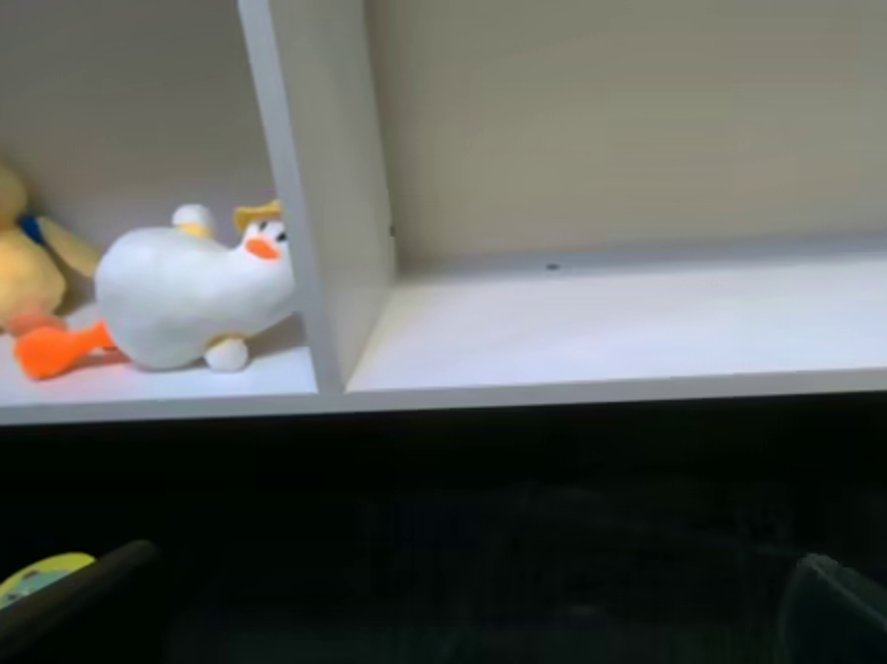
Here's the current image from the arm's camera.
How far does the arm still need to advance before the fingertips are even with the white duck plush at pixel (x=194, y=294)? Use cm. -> ~22.8 cm
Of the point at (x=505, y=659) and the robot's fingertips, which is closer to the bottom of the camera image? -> the point at (x=505, y=659)
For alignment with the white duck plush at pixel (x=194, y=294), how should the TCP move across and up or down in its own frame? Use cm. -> 14.8 cm to the left, then 5.2 cm down
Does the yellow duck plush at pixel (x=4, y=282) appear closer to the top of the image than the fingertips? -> yes
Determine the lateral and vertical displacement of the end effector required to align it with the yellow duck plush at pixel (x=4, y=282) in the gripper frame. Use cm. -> 30.6 cm to the left, then 7.5 cm down
